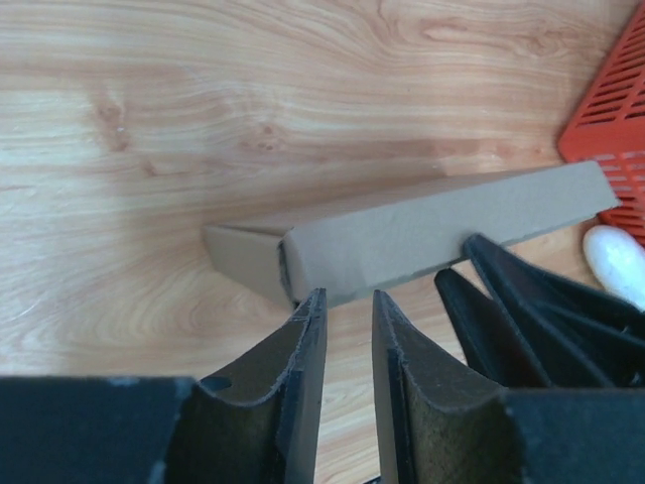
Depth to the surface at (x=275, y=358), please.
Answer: Around 87 mm
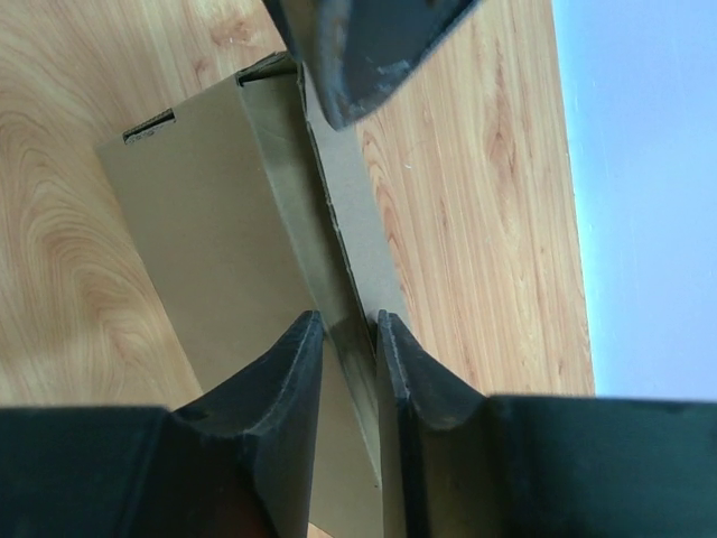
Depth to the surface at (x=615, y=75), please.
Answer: Around 541 mm
